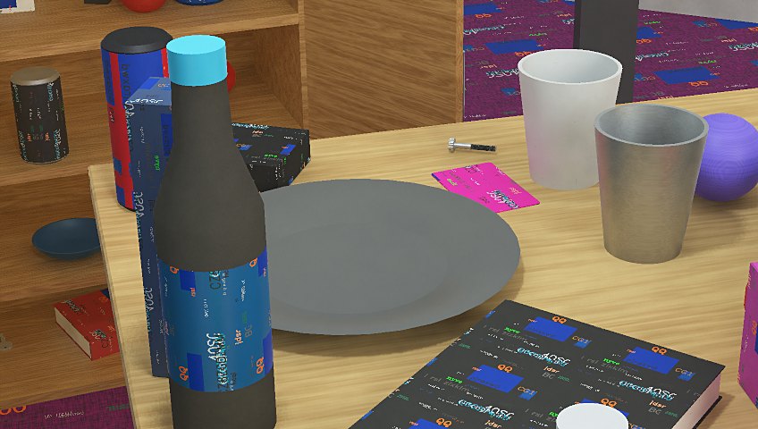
Not the pixel distance, the real one: how far is the bottle @ (212, 256) from the cup @ (565, 113) in meters? 0.41 m
How far back from the lens is the bottle @ (212, 256) in meters? 0.75 m
i need the depth for the cup @ (565, 113)
Measure in meters. 1.07 m
Depth check: is the spot at (446, 62) in front of the spot at (581, 197) from the camera's point of view? no
Would you say the spot at (31, 387) is behind the bolt @ (467, 146), depth-wise, from the camera's view? yes
